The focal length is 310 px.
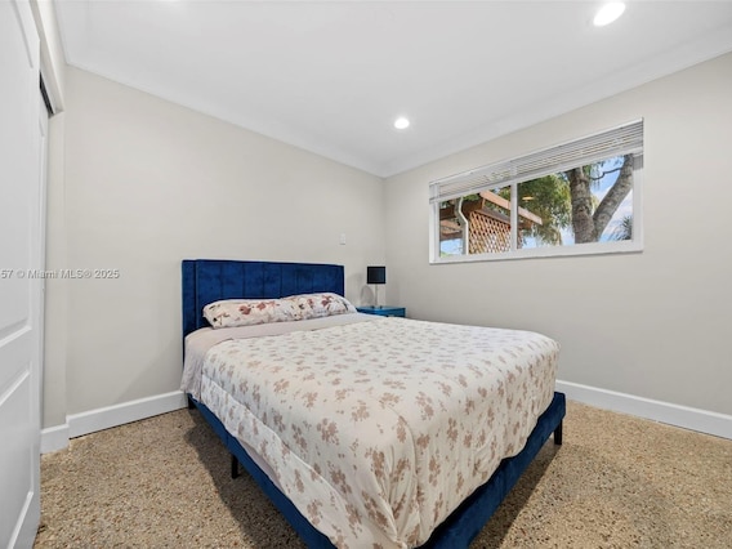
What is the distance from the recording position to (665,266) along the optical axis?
216 cm

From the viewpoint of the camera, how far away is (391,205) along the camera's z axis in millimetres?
4078

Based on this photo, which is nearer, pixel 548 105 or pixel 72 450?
pixel 72 450

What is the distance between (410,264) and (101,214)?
294 cm

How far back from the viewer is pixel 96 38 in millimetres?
1942

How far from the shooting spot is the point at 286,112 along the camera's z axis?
280 centimetres

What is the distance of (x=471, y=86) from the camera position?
8.08 ft

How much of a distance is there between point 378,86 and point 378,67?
0.74 ft

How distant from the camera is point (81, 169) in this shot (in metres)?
2.05

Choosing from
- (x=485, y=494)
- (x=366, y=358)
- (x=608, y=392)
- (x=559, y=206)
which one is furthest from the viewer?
(x=559, y=206)

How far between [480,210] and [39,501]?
377 cm

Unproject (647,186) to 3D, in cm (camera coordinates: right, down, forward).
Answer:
(205, -64, 224)

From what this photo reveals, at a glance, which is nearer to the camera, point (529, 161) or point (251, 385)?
point (251, 385)

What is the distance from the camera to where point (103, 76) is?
7.01 ft

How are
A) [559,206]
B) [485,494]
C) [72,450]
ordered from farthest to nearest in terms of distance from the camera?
[559,206], [72,450], [485,494]

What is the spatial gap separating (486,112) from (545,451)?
107 inches

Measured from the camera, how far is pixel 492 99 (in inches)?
103

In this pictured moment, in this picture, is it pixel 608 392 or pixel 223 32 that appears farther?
pixel 608 392

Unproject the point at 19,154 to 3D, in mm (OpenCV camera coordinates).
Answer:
(-1108, -386, 980)

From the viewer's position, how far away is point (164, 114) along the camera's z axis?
2.40 metres

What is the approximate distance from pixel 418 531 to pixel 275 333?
1504 millimetres

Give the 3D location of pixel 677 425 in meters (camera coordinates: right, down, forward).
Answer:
(2.12, 1.03, 2.09)

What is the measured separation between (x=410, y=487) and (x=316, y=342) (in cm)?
109
